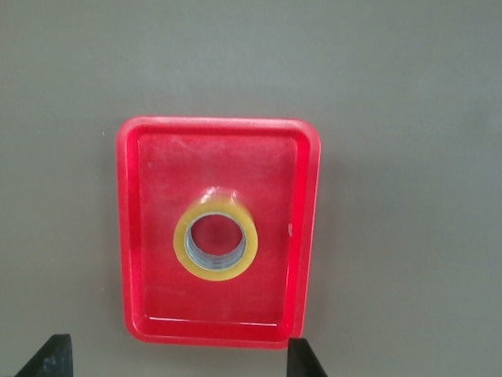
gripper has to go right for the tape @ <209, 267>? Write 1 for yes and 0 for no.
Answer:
1
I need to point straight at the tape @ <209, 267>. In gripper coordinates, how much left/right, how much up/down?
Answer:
right by 0.7 in, down by 2.2 in
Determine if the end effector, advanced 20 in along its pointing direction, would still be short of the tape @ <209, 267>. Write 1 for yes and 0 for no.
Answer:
0
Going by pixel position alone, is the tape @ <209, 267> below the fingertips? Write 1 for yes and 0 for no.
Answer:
0
